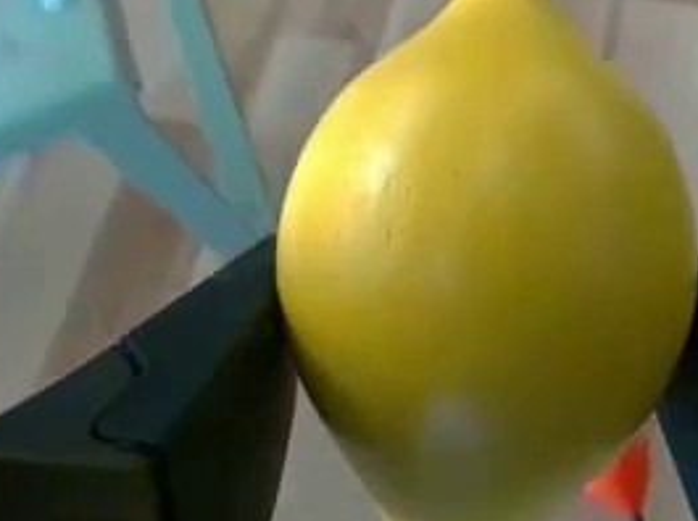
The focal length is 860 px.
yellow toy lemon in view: Yes.
